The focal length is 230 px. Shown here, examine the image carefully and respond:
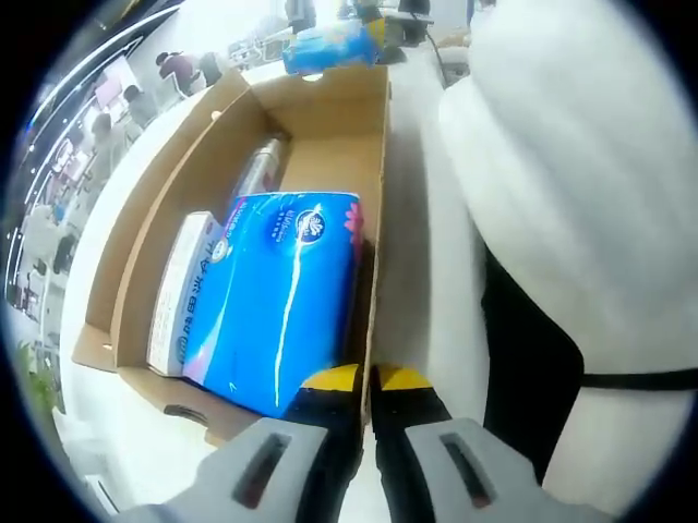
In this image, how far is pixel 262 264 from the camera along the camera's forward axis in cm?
11.6

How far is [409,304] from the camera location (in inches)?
6.23

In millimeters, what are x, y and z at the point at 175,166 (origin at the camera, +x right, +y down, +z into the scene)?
(-257, -138, 221)

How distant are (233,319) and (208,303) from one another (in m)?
0.024

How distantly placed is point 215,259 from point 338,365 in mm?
97

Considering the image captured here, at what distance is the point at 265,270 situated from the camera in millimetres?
114

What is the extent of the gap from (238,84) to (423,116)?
236 millimetres

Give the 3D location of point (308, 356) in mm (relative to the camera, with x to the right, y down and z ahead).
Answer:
(-24, 42, 100)

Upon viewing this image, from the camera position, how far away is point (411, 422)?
58mm

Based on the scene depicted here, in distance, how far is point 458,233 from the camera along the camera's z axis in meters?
0.175

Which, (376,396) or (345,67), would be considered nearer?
(376,396)

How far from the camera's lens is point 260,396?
9.2cm

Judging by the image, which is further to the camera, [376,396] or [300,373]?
[300,373]

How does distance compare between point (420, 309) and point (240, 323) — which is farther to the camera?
point (420, 309)

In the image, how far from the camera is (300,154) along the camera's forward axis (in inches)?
9.10

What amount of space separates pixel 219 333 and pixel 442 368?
0.140 m

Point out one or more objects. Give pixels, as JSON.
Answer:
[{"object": "box wall", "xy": [375, 218]}]

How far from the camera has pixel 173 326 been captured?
10.4cm
